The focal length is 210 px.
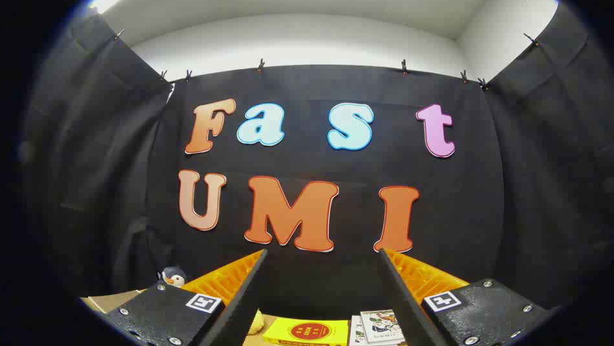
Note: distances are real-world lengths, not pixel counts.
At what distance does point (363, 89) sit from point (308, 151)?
0.434m

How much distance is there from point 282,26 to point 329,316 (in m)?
2.349

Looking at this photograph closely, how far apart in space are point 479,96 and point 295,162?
1.056m

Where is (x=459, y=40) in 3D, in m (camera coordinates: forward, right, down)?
(1.395, 1.622, -1.667)

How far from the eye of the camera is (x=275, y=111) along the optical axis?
3.063ft

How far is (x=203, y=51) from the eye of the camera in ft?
4.670

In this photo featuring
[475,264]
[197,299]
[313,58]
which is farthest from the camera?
[313,58]

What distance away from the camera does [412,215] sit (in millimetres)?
741

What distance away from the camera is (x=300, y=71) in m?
0.987

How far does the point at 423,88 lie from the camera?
86.5cm

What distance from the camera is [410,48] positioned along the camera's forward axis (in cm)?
140.7

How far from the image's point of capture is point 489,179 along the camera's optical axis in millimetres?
699

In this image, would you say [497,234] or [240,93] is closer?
[497,234]

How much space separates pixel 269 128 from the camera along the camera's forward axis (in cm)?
91.7

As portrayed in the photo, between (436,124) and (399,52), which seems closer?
(436,124)

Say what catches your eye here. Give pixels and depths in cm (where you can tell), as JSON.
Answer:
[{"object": "yellow book", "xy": [306, 332]}, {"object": "small penguin toy", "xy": [173, 276], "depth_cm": 57.8}]

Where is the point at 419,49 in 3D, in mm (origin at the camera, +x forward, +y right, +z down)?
(1404, 992, -1290)

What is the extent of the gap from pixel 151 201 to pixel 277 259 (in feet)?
2.694
